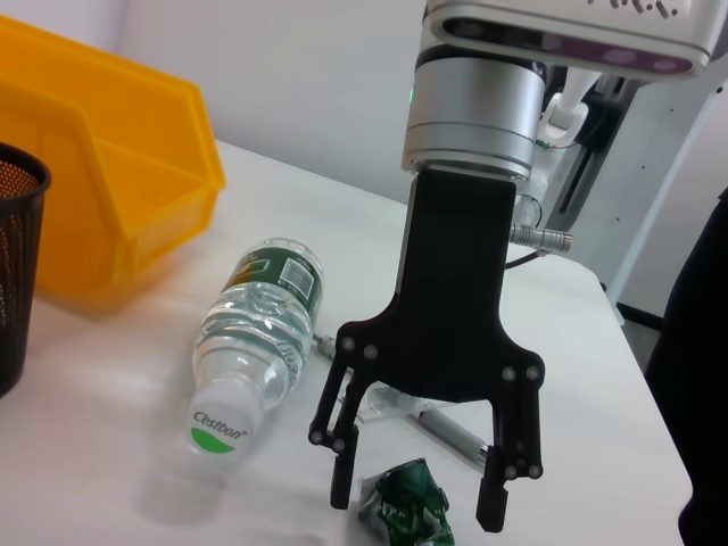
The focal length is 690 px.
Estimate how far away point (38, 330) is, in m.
0.382
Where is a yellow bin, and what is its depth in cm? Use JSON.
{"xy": [120, 131], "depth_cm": 50.1}
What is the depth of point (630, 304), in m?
2.736
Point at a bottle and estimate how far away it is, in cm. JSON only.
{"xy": [256, 332], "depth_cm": 34.9}
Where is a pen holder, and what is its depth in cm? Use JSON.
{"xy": [24, 175], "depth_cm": 32.8}
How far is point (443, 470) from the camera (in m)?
0.378
